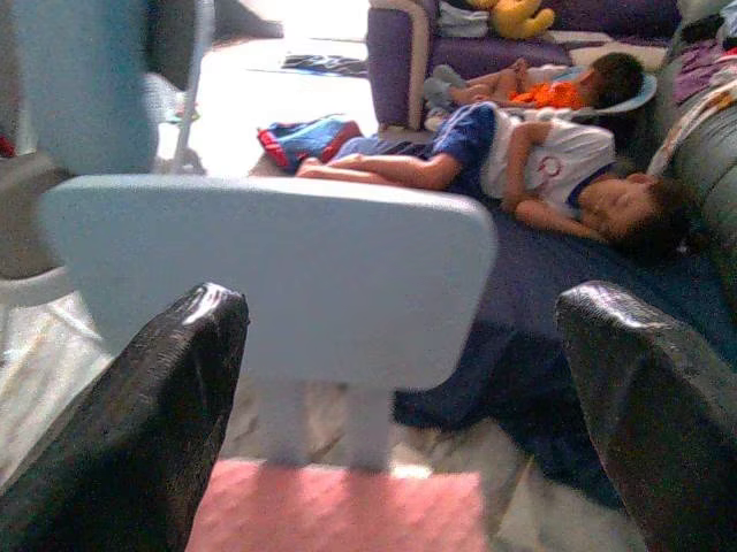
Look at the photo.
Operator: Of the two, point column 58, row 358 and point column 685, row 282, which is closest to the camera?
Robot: point column 685, row 282
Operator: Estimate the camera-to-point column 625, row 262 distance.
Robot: ~91.4 cm
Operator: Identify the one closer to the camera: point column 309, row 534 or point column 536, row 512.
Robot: point column 309, row 534
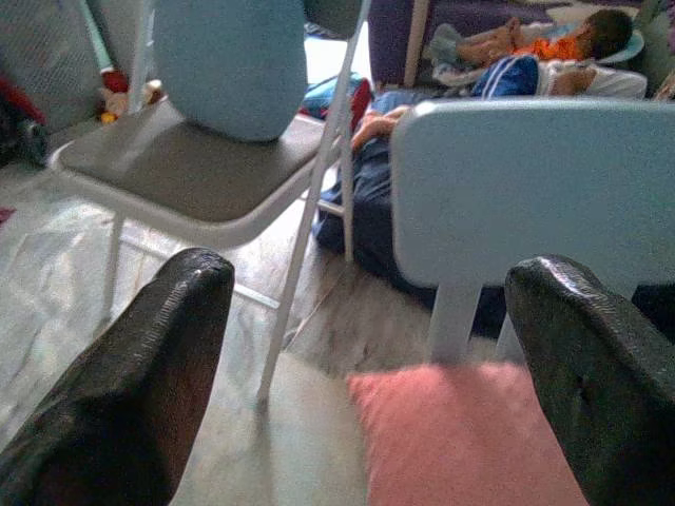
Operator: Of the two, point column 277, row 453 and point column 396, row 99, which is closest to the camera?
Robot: point column 277, row 453
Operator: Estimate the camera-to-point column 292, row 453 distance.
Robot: ~76.9 cm
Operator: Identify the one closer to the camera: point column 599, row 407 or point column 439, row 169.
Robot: point column 599, row 407
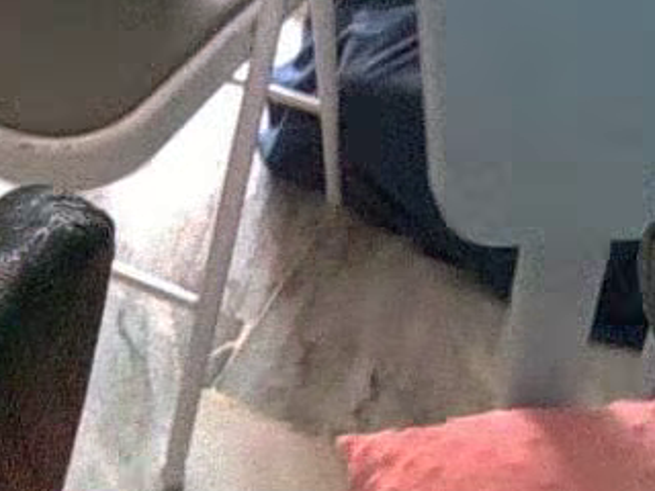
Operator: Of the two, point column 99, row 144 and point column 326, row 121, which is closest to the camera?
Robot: point column 99, row 144
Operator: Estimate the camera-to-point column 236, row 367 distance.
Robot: ~91.4 cm
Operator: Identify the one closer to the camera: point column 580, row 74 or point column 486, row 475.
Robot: point column 580, row 74
